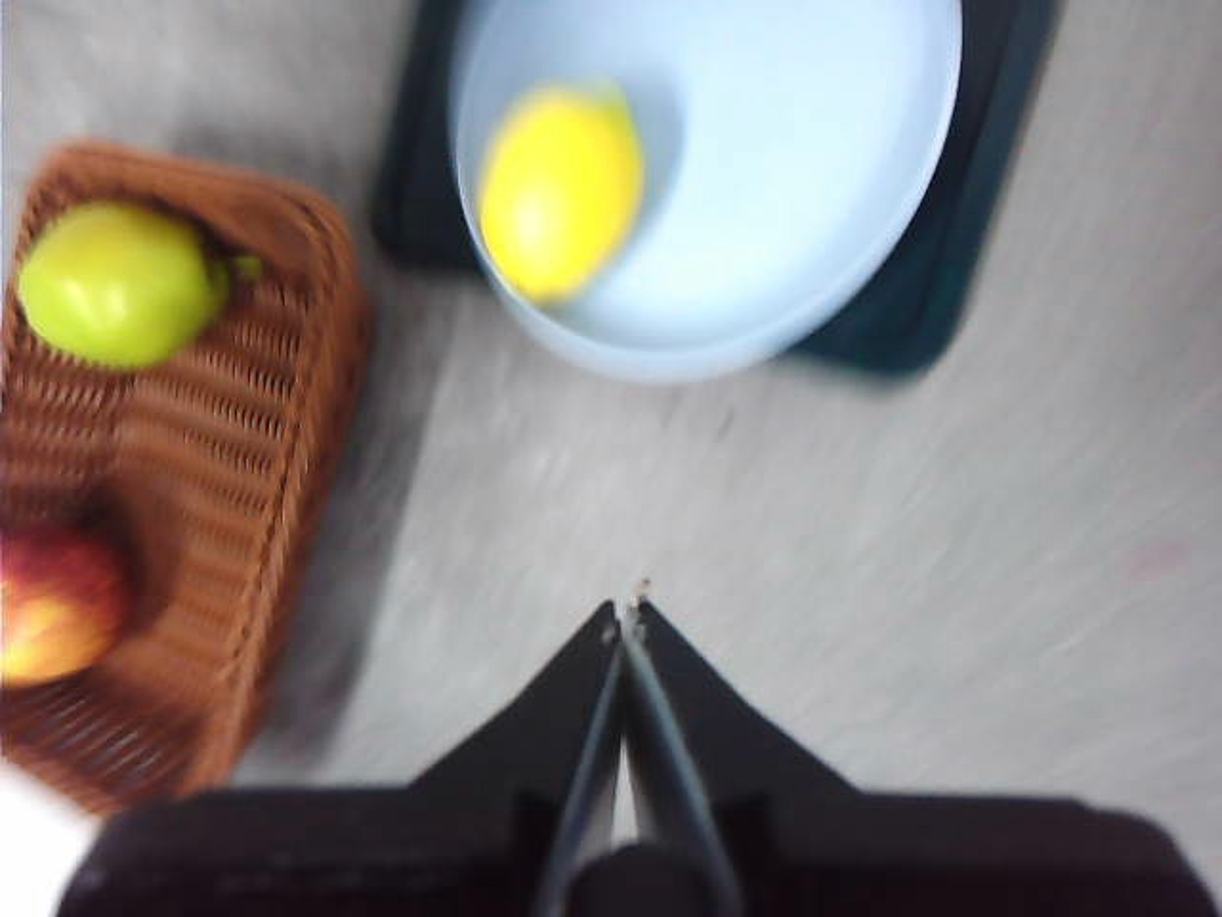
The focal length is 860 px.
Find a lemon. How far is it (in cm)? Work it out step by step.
Position in the image: (558, 188)
Endpoints: (560, 85), (560, 300)
Size in the image = 300 - 85 = 215 px
Physical size ≈ 7.8 cm
Distance from the camera = focal length · physical size / size in the image = 860 · 7.8 / 215 = 31.2 cm
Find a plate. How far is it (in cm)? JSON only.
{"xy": [802, 172], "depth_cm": 32.5}
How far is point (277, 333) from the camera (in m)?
0.425
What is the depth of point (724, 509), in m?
0.355
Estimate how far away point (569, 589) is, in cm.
38.1
